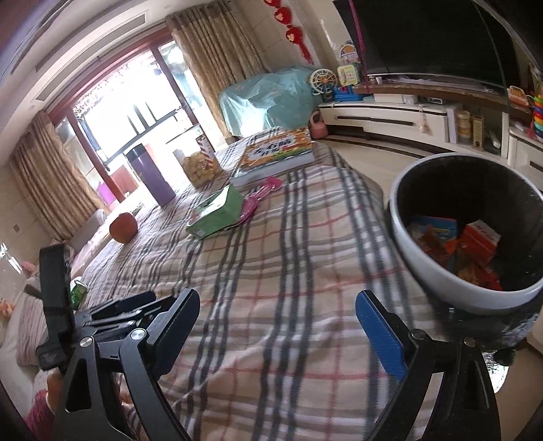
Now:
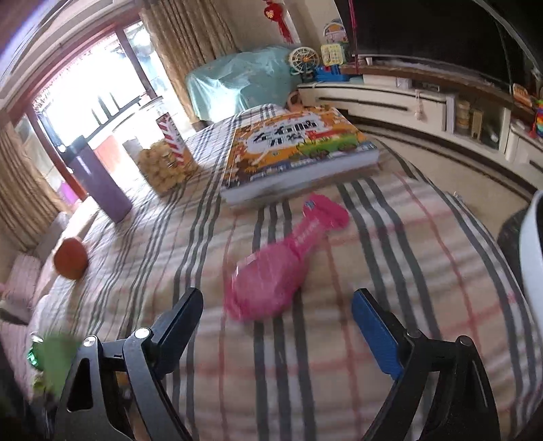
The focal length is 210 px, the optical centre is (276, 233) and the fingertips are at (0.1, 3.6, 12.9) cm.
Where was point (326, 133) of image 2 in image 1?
[292, 146]
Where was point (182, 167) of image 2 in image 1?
[211, 169]
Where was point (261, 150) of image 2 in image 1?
[256, 158]
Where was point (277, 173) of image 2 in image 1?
[258, 169]
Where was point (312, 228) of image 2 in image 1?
[264, 189]
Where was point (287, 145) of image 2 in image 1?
[270, 154]
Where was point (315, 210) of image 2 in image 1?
[268, 182]
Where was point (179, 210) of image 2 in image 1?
[208, 193]
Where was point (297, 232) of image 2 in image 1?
[258, 192]
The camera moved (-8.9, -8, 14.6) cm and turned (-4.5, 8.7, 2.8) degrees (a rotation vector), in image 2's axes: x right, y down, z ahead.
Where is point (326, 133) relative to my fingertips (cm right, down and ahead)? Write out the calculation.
In image 1: (292, 146)
Lens distortion: significant, but it mostly cancels in the depth
With the camera's turn undone = (292, 146) rotated by (4.5, -8.7, -2.8) degrees = (255, 126)
Disparity in x = 255 − 326 = -71 px
Pixels from centre = 255 − 276 = -21 px
Depth = (focal length × move right − pixels from centre × move ahead) / disparity = (210 × (-8.9) − (-21) × 14.6) / (-71) = (-1869 − (-306.6)) / (-71) = -1562.4 / (-71) = 22.0 cm
Right of the camera ≈ 5.9 cm
Down from the camera ≈ -11.6 cm
From the fingertips = (right, down, depth) − fingertips = (5.9, -11.6, 22.0) − (0.1, 3.6, 12.9) = (5.8, -15.2, 9.1) cm
Would closing now pinch that exact spot? no
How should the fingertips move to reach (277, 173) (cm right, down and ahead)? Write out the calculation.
In image 1: (258, 169)
Lens distortion: small
With the camera's turn undone = (258, 169) rotated by (4.5, -8.7, -2.8) degrees = (220, 150)
Disparity in x = 220 − 277 = -57 px
Pixels from centre = 220 − 276 = -56 px
Depth = (focal length × move right − pixels from centre × move ahead) / disparity = (210 × (-8.9) − (-56) × 14.6) / (-57) = (-1869 − (-817.6)) / (-57) = -1051.4 / (-57) = 18.4 cm
Right of the camera ≈ 0.2 cm
Down from the camera ≈ -5.4 cm
From the fingertips = (right, down, depth) − fingertips = (0.2, -5.4, 18.4) − (0.1, 3.6, 12.9) = (0.1, -9.0, 5.5) cm
Would closing now pinch that exact spot? no
